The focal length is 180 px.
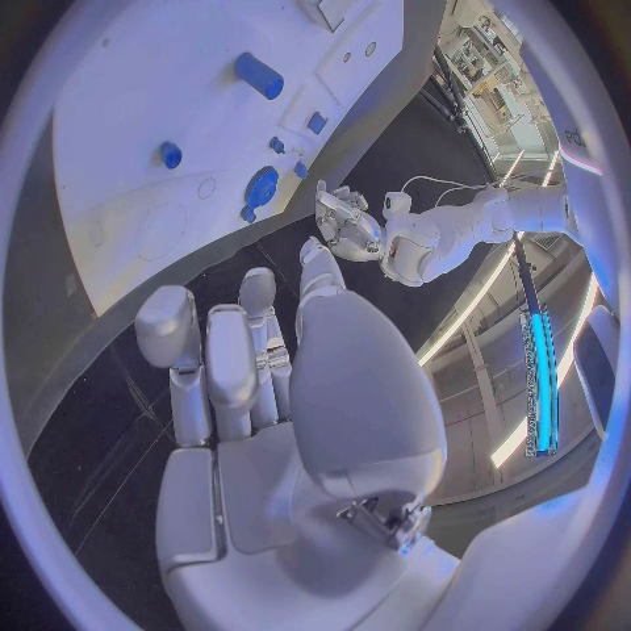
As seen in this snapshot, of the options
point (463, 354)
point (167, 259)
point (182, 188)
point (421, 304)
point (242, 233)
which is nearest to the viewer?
point (182, 188)

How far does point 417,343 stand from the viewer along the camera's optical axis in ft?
3.818

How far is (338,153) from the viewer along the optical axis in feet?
1.254

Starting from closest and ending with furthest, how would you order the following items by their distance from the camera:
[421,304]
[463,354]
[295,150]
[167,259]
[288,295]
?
[167,259]
[295,150]
[288,295]
[421,304]
[463,354]

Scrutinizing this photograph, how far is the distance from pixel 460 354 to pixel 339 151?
2.783m

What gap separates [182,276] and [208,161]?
0.166 m

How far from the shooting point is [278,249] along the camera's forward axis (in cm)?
86.4

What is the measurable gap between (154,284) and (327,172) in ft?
1.545

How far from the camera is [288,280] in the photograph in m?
0.883

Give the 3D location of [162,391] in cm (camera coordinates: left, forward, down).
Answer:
(53.4, 48.7, 21.9)

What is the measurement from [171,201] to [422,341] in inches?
55.96

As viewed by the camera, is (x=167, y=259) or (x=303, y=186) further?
(x=303, y=186)

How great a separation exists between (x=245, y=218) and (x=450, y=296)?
136.1cm

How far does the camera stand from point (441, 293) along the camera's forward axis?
103.3 cm

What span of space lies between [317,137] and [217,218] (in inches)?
7.66

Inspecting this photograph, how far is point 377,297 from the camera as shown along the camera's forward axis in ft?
3.518

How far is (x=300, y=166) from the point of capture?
10.90 inches

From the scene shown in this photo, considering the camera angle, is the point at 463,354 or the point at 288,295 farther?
the point at 463,354

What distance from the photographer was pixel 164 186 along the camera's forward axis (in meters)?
0.106

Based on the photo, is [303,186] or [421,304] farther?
[421,304]

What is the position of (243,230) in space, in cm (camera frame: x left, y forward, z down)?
(12.6, 31.1, -13.1)

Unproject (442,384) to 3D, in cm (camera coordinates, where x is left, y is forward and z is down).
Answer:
(-197.5, 212.2, 82.0)

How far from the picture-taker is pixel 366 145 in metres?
0.487
